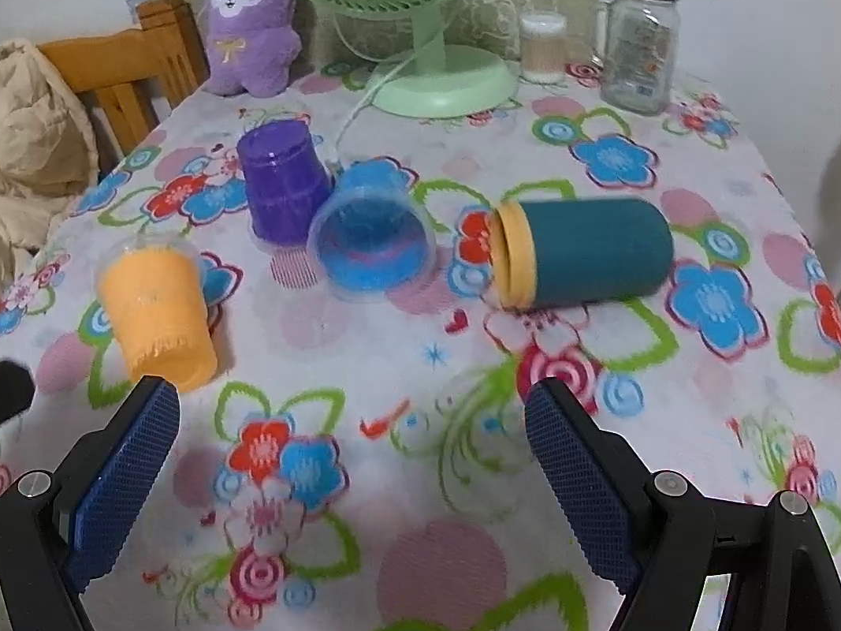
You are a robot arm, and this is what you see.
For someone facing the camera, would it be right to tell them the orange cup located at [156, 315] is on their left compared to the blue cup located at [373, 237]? No.
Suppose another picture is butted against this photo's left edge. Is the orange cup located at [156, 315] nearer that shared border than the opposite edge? Yes.
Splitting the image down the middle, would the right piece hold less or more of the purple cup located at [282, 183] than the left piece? Less.
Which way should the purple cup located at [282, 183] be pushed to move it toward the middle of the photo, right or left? Right.
